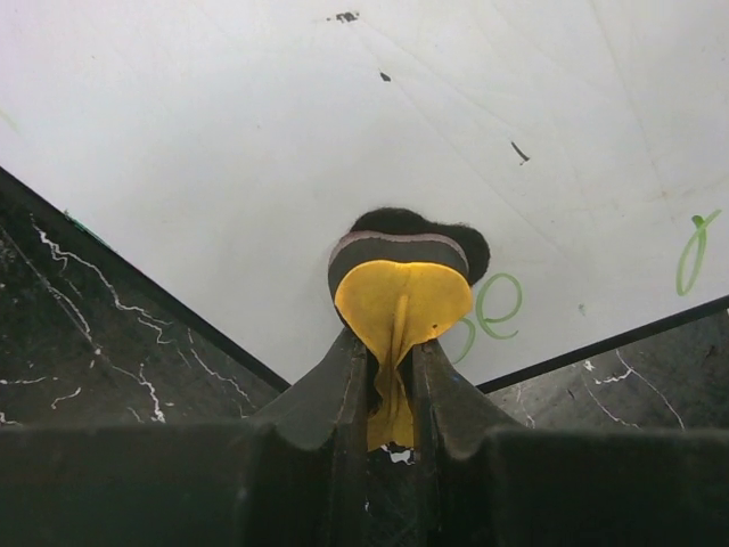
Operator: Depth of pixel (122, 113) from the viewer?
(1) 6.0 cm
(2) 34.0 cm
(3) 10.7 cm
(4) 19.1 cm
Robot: (3)
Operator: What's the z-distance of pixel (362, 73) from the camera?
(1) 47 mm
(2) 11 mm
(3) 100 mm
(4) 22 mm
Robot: (3)
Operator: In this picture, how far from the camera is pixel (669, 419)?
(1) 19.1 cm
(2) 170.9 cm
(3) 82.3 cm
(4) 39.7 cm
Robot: (1)
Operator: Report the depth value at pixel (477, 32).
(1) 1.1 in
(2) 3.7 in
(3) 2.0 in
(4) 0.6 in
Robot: (2)
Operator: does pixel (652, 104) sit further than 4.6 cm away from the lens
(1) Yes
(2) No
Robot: (1)
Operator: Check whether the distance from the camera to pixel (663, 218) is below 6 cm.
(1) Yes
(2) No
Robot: (2)
